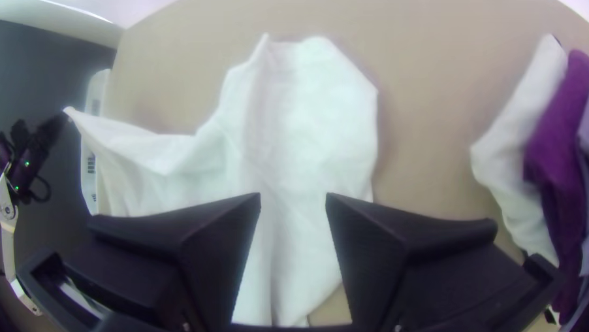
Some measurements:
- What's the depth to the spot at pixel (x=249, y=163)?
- 22.6 centimetres or so.
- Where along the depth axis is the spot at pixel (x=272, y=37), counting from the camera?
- I'd say 23.8 centimetres.
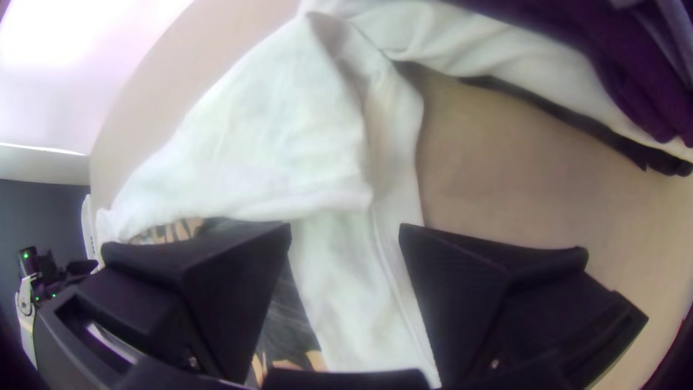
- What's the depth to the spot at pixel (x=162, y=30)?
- 30.5 centimetres or so.
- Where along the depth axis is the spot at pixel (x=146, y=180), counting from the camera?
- I'd say 20.9 centimetres.
